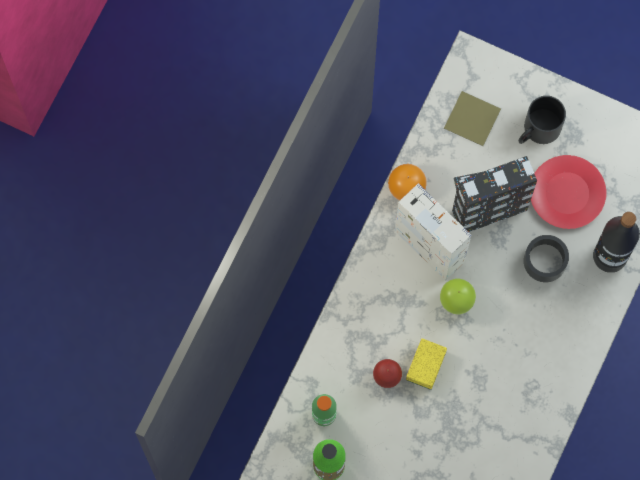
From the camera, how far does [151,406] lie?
4.608 meters

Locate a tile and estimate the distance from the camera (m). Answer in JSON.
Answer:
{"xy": [472, 118], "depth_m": 4.927}

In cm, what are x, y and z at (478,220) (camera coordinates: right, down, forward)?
(34.1, -4.2, 479.1)

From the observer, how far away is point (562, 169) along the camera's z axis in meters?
4.892

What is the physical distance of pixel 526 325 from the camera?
480.8 centimetres

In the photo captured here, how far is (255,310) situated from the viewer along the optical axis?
5.388 metres

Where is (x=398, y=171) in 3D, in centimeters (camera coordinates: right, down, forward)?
(17.0, -14.8, 482.5)

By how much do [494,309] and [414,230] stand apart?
266mm

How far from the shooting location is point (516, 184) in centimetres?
464.5

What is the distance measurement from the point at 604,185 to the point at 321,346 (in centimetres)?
71.5

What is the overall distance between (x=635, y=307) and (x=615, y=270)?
0.912m

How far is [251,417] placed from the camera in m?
5.638

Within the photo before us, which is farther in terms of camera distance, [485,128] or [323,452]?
[485,128]

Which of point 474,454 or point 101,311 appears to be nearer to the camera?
point 474,454

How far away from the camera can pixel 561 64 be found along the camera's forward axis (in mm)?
5885

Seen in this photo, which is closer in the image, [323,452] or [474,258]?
[323,452]

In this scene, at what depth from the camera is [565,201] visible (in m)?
4.877

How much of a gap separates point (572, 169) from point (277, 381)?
1139 millimetres

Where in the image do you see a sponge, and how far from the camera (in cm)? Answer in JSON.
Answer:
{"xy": [426, 364], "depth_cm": 474.9}
